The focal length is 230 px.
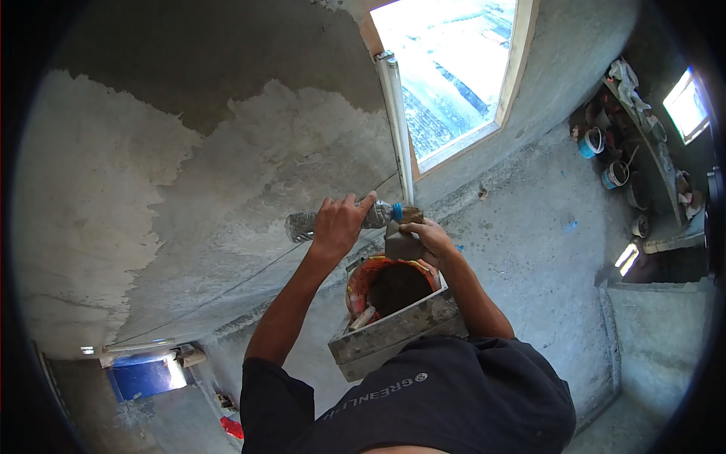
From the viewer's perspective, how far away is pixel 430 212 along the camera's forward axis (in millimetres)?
2283

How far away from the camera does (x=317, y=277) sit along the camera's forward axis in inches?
14.32

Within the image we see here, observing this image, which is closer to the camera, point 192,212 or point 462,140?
point 192,212

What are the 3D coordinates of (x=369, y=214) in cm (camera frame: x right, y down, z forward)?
(0.4, -2.1, 41.6)

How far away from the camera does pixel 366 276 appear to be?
72.9cm

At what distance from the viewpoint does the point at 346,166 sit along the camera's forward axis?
0.941 meters

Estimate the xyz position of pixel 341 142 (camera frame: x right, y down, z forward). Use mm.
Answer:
(-92, -297, 787)

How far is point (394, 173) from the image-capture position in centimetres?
119.1

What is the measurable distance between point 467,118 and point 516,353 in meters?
2.244

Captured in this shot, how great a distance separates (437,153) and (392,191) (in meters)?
0.386

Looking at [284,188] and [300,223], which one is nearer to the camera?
[300,223]

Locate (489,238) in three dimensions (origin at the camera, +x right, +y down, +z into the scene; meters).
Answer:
(1.225, 0.114, 2.099)

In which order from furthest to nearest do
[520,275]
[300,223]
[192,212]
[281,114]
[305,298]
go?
[520,275], [192,212], [281,114], [300,223], [305,298]

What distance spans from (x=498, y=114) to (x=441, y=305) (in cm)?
133.0

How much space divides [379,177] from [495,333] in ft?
3.073

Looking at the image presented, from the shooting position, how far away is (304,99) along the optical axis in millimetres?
541

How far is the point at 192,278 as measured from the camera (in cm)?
101.9

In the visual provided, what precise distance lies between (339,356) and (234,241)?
2.524 feet

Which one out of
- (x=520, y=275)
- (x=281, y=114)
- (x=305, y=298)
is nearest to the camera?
(x=305, y=298)

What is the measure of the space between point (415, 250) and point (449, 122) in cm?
224.7

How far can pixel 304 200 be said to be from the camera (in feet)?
3.291

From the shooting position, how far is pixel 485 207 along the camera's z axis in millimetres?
2145
